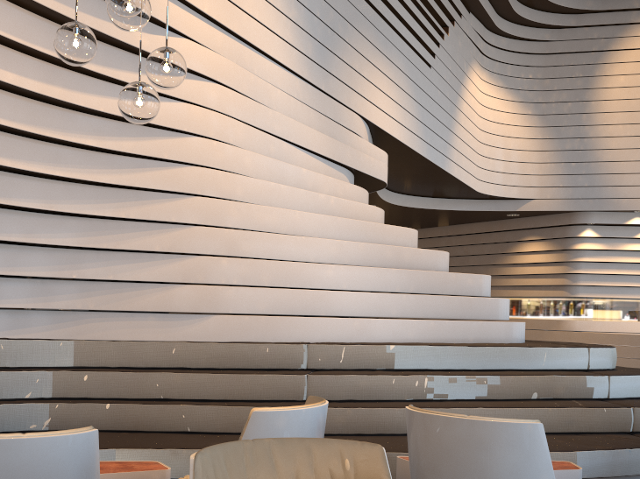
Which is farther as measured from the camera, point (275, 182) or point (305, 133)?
point (305, 133)

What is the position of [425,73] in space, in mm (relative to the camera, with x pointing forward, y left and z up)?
(8956, -1169, 1847)

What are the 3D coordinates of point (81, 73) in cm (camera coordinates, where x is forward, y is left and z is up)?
(410, 126, 87)

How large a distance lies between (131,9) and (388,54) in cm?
513

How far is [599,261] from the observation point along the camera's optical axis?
479 inches

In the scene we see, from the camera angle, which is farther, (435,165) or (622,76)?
(622,76)

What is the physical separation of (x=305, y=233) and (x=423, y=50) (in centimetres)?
424

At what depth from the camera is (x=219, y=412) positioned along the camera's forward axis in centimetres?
442

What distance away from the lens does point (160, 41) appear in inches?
174

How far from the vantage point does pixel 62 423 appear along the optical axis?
4.28 metres

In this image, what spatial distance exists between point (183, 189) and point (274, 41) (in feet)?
4.96

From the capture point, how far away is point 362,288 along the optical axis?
5.40 m

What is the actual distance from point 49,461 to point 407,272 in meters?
3.89

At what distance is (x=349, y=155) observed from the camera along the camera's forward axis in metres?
6.64

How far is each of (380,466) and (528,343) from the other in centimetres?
411

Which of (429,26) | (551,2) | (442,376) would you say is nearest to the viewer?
(442,376)

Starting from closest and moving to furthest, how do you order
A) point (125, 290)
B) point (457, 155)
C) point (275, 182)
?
point (125, 290)
point (275, 182)
point (457, 155)

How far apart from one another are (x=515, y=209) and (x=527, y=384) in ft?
23.1

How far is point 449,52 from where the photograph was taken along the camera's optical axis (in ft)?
32.4

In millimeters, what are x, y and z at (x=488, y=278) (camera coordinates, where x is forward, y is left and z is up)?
(6162, -1317, -308)

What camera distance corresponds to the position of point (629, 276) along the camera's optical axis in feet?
40.4

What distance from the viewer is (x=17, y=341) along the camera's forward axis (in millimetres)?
4289

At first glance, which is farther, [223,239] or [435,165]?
[435,165]
